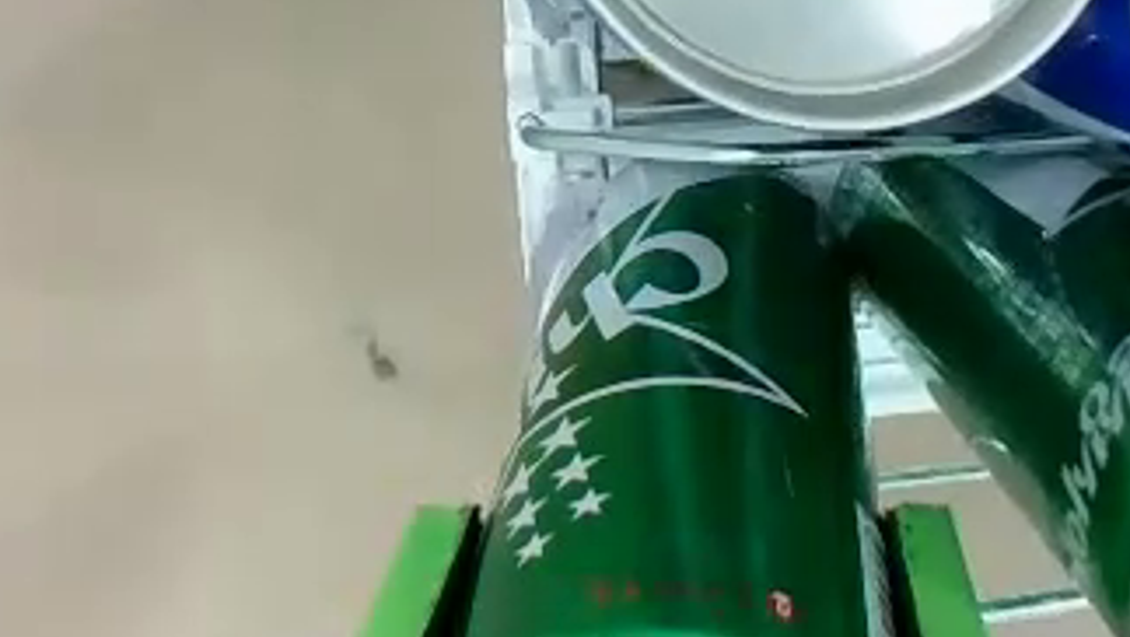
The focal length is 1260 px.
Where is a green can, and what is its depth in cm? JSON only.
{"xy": [666, 540], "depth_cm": 11.3}
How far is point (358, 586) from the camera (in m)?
0.26
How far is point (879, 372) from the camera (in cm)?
25.8
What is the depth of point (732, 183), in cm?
19.7
